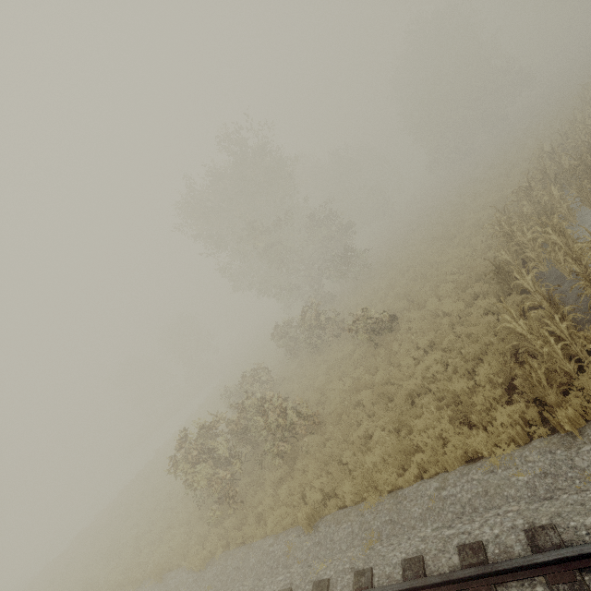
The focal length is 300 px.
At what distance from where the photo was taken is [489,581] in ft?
13.4

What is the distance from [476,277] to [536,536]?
32.2 ft

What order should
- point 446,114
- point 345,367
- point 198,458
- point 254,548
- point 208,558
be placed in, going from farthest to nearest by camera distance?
point 446,114 > point 345,367 > point 198,458 > point 208,558 > point 254,548

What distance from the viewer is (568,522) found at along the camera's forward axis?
4070 millimetres

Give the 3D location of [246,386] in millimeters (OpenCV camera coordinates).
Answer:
(-2936, 5406, 17562)

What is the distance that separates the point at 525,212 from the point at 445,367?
7.86 metres

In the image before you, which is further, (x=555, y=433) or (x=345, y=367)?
(x=345, y=367)

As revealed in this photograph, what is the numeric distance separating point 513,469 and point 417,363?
5561 mm

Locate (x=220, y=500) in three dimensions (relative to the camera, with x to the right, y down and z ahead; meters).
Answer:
(-3.05, 8.28, 11.96)

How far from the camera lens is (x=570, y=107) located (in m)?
23.4

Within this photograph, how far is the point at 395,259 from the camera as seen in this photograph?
23.7 m

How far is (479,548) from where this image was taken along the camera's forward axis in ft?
14.7

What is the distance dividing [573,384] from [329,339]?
12609 mm

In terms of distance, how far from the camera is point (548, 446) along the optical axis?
518cm

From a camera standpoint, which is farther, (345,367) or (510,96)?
(510,96)

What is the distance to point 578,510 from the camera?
4.09 metres

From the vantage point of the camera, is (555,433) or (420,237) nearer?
(555,433)

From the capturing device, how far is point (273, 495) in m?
10.3

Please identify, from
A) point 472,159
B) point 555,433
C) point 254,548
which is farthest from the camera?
point 472,159

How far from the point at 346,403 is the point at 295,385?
19.4 feet
